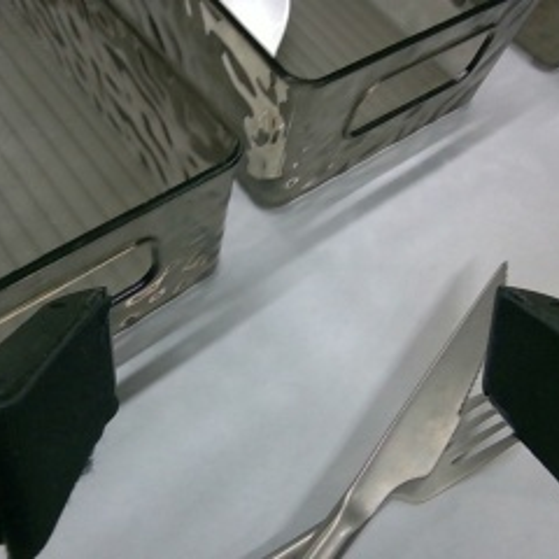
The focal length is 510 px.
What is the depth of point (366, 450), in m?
0.192
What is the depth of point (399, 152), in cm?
25.9
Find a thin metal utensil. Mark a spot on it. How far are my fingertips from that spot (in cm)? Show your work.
Where the fingertips would meet: at (303, 313), depth: about 11.4 cm
Thin metal utensil: at (404, 460), depth: about 19.0 cm
Forward = object depth - fingertip depth = 19.0 - 11.4 = 7.6 cm
Right of the fingertips: about 4.4 cm
Down from the fingertips: about 6.0 cm
Straight-line distance = sqrt(forward^2 + right^2 + down^2) = sqrt(7.6^2 + 4.4^2 + 6.0^2) = 10.6 cm
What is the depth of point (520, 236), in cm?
24.6
